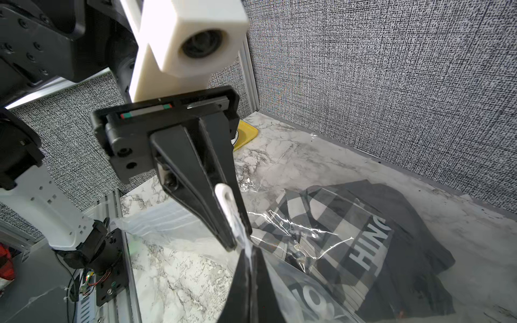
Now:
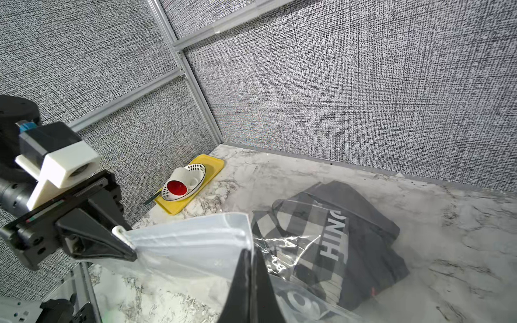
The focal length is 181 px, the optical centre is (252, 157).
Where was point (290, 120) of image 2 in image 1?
[343, 103]
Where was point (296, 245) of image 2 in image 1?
[323, 240]
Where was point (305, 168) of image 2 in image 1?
[347, 160]
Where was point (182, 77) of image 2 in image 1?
hidden
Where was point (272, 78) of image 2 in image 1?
[338, 48]
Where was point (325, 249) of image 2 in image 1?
[357, 254]
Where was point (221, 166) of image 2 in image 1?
[254, 134]
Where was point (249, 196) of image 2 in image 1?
[280, 173]
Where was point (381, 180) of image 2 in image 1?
[440, 197]
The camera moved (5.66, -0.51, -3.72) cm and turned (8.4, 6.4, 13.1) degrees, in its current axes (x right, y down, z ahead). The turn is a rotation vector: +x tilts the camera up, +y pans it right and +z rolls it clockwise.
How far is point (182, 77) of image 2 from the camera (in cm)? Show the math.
Same point in image 1: hidden, so can't triangulate
Depth by eye ~ 89.7 cm
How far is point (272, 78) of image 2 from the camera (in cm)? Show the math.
Same point in image 1: (338, 48)
Lens distortion: small, but non-square pixels can throw off triangulation
Depth by eye ~ 64.2 cm
